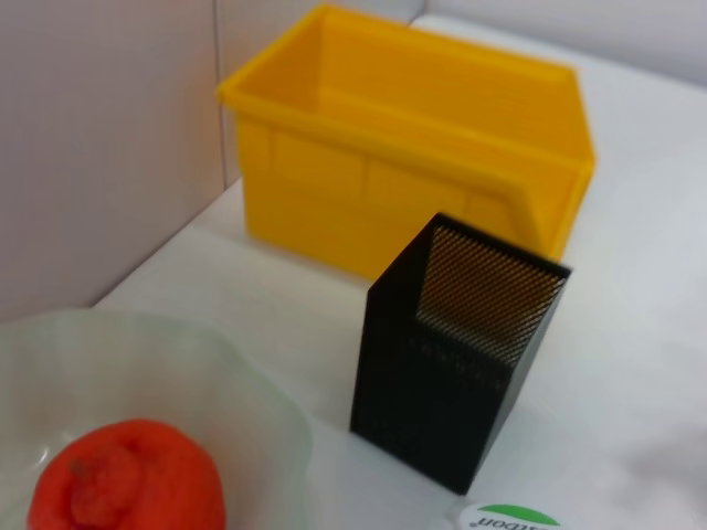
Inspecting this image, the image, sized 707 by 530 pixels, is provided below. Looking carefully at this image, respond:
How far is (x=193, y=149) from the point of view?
459mm

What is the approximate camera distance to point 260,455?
1.040ft

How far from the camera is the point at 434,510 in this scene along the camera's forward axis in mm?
344

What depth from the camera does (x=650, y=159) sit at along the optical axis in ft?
1.936

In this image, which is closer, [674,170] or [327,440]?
[327,440]

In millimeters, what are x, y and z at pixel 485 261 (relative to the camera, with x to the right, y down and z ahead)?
(71, -3, 342)

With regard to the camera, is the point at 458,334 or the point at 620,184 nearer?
the point at 458,334

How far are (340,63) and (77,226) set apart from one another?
223 millimetres

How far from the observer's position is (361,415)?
356mm

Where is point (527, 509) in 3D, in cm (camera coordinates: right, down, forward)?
(9.3, 12.4, 34.8)

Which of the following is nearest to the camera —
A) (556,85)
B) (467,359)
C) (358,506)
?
(467,359)

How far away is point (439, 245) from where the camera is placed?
35.1cm

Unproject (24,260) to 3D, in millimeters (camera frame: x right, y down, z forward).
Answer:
(-168, -4, 356)

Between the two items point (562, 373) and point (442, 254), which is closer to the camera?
point (442, 254)

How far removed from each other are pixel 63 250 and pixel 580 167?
1.100ft

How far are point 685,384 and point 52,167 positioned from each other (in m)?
0.383

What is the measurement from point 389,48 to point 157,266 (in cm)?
22.0

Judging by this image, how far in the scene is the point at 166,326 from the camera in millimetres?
348

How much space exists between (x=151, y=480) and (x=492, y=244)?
19.0cm

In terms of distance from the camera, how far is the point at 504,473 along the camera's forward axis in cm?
36.3

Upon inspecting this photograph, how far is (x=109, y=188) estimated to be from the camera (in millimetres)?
394

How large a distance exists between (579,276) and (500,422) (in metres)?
0.169

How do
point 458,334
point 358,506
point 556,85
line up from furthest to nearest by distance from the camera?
point 556,85
point 458,334
point 358,506
